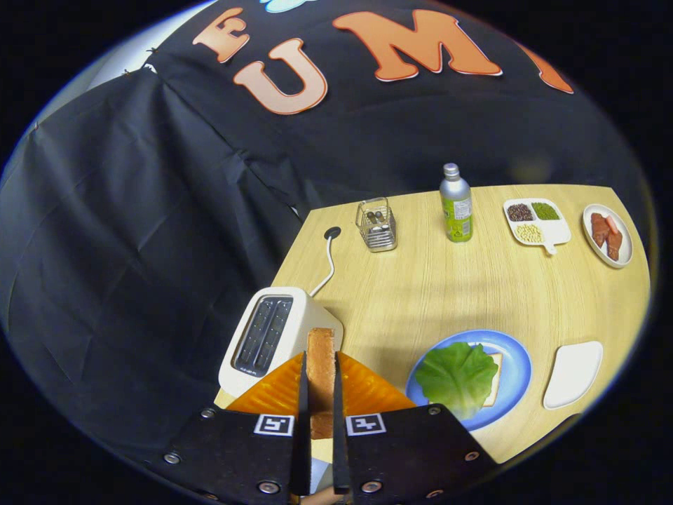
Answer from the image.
- real distance the toaster at (270, 336) to the surface at (278, 116): 31.8 in
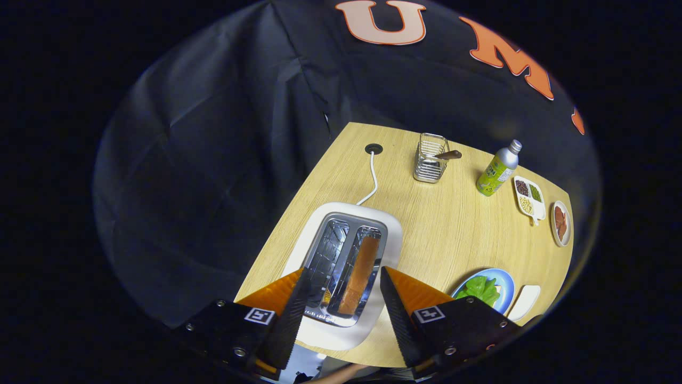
- real distance the white toaster at (389, 229) to the surface at (355, 301): 4.1 in
